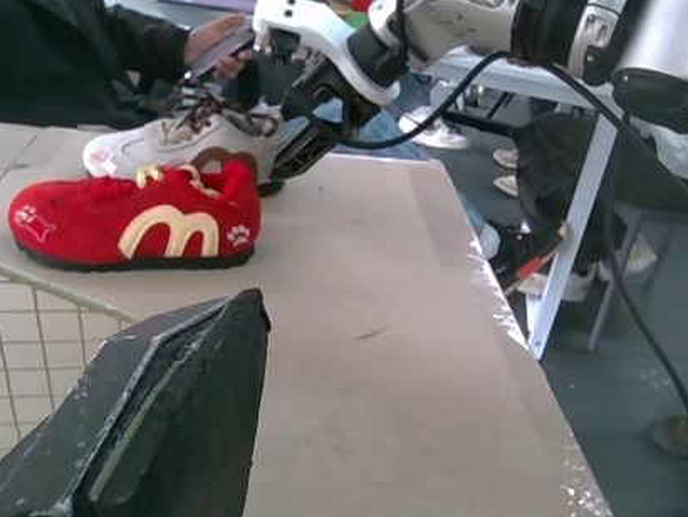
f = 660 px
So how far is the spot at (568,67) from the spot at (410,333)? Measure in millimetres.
I'd say 201 millimetres.
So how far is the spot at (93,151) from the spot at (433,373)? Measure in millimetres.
I'd say 332 millimetres.
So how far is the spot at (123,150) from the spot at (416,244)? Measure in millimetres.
I'd say 246 millimetres.
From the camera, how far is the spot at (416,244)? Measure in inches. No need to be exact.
21 inches or so.
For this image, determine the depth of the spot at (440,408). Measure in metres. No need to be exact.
Approximately 0.37 metres.
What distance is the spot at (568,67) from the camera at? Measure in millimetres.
418 millimetres or so.
